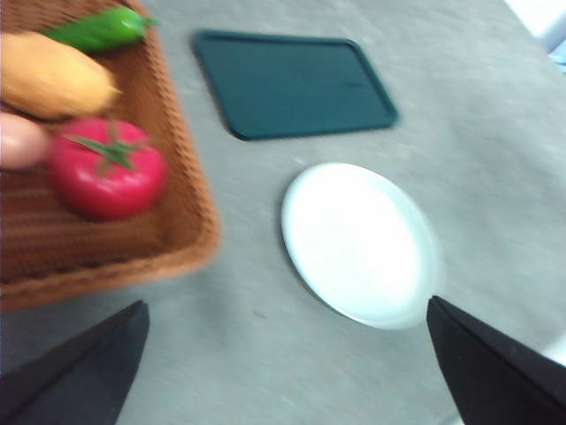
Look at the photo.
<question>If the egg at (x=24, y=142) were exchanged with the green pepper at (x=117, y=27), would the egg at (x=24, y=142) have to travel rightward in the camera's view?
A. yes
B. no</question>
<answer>A</answer>
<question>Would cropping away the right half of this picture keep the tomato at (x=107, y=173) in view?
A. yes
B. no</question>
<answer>A</answer>
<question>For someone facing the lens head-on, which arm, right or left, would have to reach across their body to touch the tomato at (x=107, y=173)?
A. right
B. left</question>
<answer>B</answer>
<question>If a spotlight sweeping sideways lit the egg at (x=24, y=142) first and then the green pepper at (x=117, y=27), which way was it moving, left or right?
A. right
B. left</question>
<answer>A</answer>
